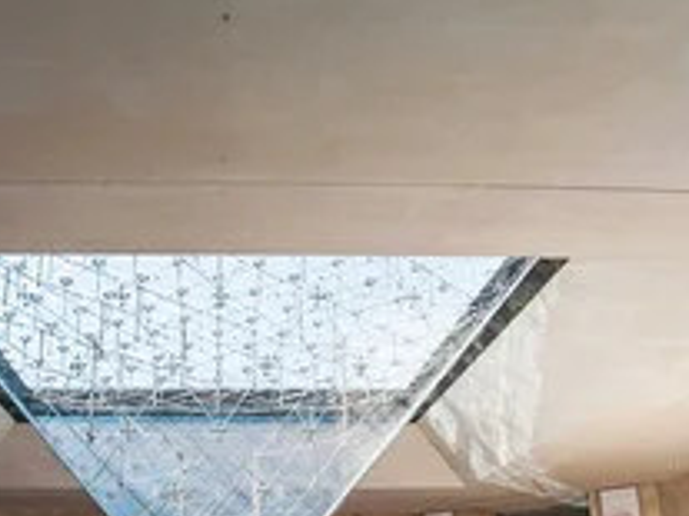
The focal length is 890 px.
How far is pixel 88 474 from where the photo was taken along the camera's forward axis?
1791cm

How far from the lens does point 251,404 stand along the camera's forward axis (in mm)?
22859

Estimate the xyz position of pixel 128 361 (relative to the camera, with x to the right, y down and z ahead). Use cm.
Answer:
(-515, 245, 2030)

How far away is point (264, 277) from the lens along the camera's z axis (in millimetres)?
18308

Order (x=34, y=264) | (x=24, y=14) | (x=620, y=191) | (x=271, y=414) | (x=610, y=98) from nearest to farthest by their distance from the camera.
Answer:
(x=24, y=14) < (x=610, y=98) < (x=620, y=191) < (x=34, y=264) < (x=271, y=414)

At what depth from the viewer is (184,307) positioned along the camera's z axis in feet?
63.1

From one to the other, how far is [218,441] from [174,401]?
2912 mm

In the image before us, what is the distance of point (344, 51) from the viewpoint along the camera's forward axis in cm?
724

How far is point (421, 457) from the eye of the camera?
28.3 m

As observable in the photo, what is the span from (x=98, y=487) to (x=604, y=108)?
13518 mm

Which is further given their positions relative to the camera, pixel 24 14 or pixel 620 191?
pixel 620 191

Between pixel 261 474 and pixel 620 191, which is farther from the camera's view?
pixel 261 474

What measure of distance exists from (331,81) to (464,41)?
3.57 feet

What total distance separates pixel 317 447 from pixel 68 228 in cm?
1136

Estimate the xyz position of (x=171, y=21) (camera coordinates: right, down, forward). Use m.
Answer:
(-1.31, -1.69, 6.76)

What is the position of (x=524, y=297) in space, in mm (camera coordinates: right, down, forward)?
(3262, 857, 17353)

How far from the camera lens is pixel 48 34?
22.1 ft

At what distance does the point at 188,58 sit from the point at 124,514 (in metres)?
13.0

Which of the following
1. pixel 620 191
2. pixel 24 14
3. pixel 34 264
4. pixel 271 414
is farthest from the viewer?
pixel 271 414

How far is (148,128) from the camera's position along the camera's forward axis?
803cm

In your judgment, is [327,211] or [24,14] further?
[327,211]

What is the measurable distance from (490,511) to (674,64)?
98.5 ft

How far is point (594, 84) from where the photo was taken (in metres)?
7.93
